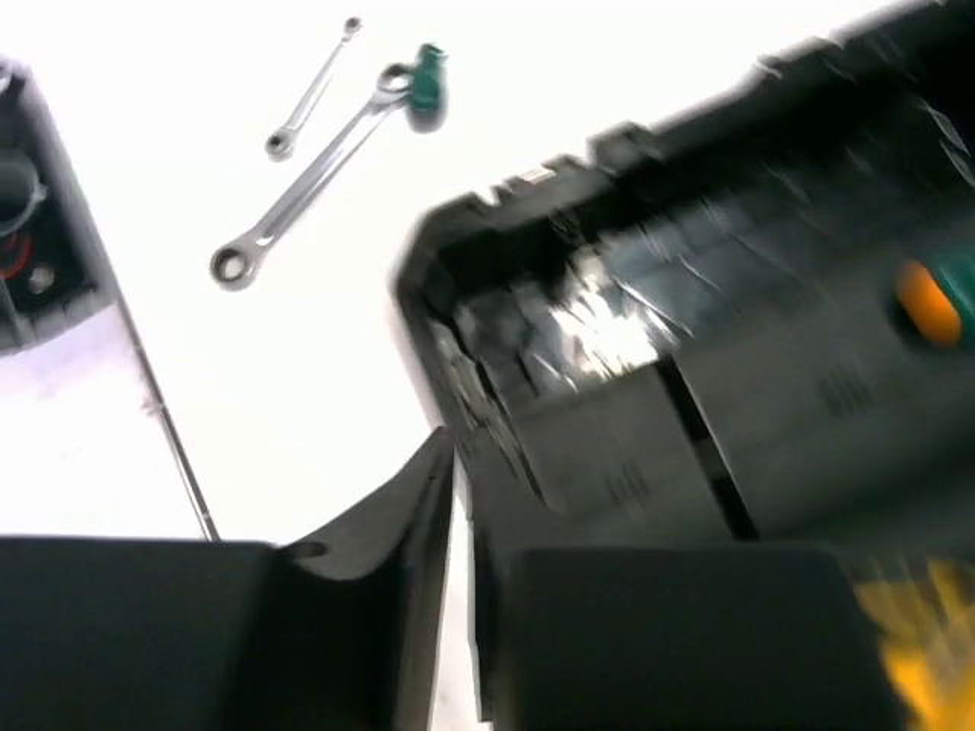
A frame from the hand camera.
For the fingers to line up with the toolbox at (698, 411), the hand should shift 107 mm right.
The lateral offset of the long wrench at (235, 262) from the gripper fingertips is 198 mm left.
The range from the camera to the long wrench at (235, 262) is 476 mm.
Moving straight along its axis, the tool tip reaches the level of the toolbox at (698, 411) after 87 mm.
